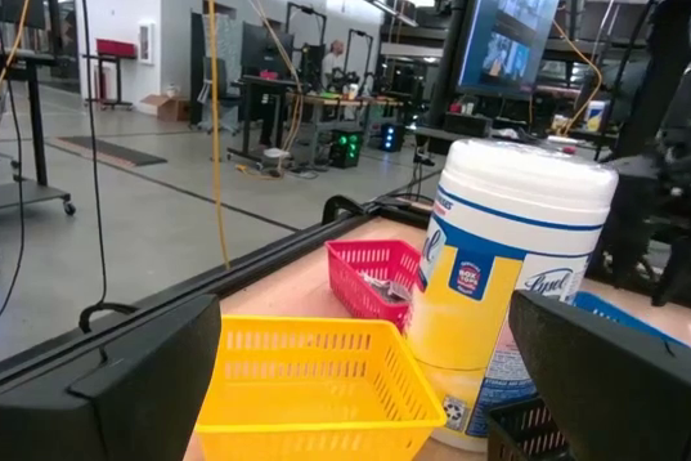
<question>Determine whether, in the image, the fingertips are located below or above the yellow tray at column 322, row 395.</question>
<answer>above</answer>
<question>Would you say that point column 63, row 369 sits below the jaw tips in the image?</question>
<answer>yes</answer>
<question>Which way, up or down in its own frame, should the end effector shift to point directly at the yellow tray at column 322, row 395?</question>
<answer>down</answer>
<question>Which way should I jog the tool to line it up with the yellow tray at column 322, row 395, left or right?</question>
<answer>left</answer>
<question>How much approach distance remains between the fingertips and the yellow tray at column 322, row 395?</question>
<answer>about 16.8 cm</answer>
